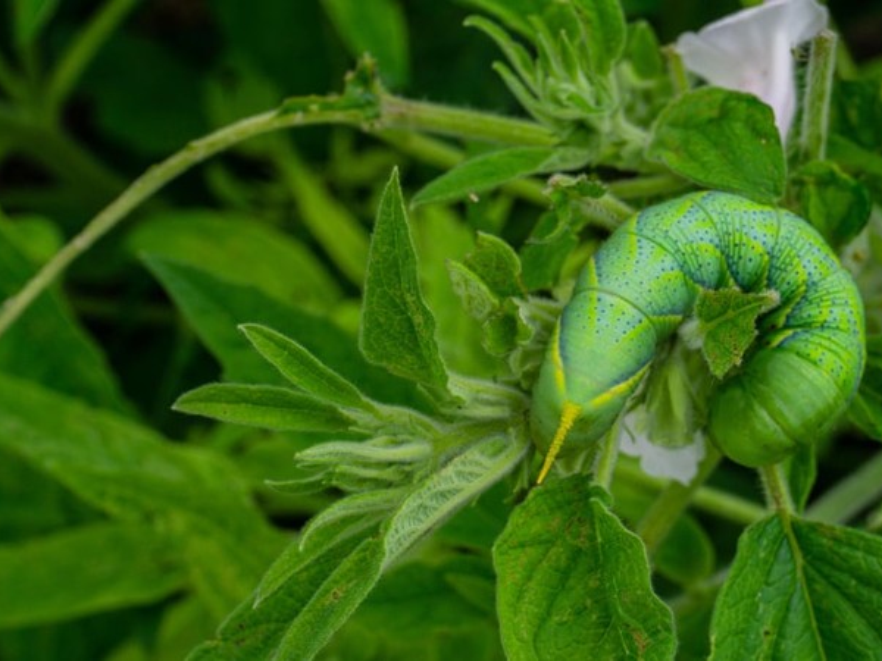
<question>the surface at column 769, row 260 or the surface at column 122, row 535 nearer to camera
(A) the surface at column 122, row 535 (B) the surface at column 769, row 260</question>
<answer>(B)</answer>
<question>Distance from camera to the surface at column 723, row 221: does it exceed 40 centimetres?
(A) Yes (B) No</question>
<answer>(B)</answer>
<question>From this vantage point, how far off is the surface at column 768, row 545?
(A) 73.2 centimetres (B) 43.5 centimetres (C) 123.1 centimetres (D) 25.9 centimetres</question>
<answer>(D)</answer>
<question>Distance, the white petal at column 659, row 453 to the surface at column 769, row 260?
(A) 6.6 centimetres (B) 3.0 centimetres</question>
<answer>(B)</answer>
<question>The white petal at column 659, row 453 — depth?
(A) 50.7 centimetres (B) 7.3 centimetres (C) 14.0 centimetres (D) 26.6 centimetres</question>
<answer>(D)</answer>
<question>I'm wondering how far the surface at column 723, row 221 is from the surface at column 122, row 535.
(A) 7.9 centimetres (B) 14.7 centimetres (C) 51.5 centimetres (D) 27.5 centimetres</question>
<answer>(B)</answer>
